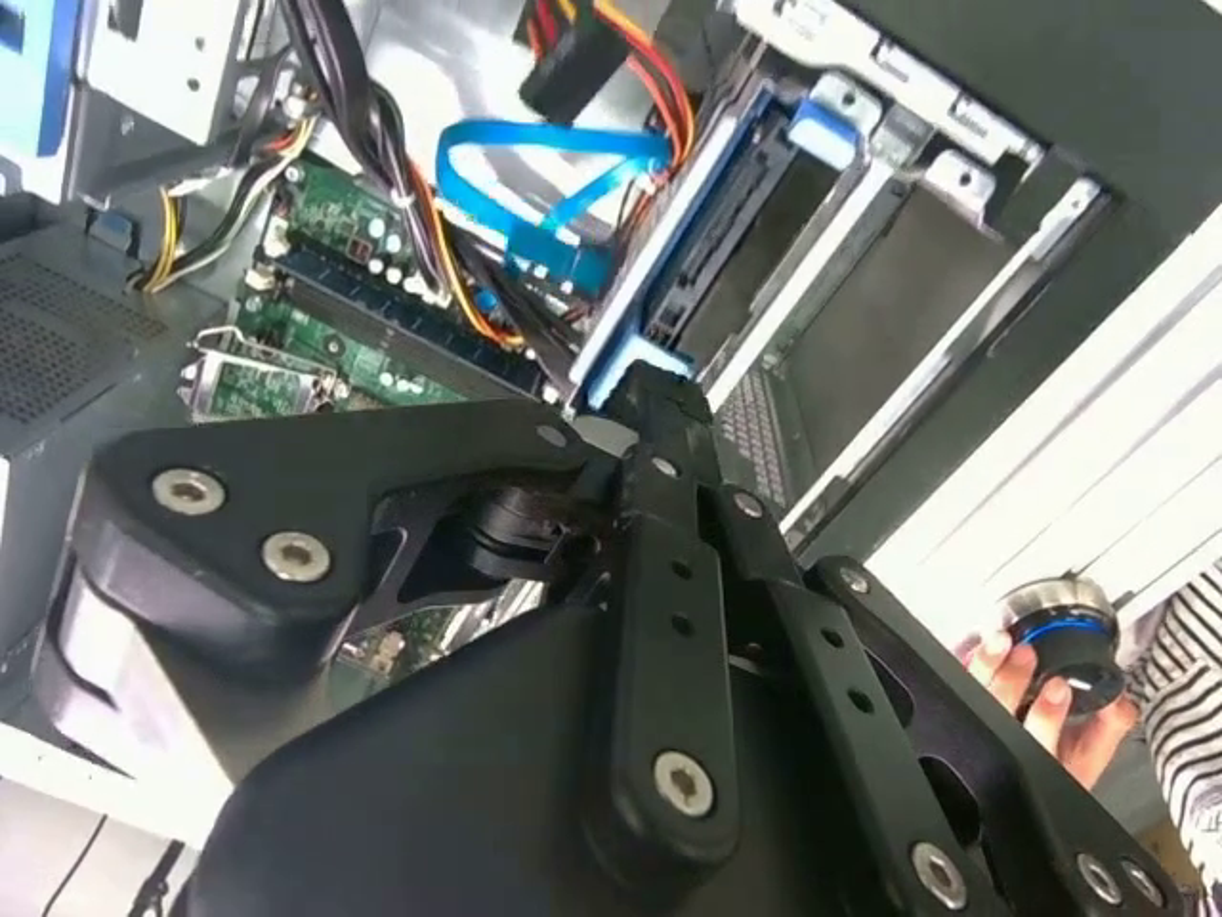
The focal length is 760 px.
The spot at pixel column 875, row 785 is 12.3 inches above the tabletop.
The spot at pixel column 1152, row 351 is 0.0 inches above the tabletop.
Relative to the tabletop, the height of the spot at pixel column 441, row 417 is 10.6 inches.
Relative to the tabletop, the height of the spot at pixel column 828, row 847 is 12.4 inches.
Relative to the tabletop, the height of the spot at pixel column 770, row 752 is 12.0 inches.
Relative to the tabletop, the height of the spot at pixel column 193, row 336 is 1.5 inches.
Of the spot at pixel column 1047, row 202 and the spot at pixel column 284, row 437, the spot at pixel column 1047, row 202 is lower.
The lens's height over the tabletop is 14.1 inches.
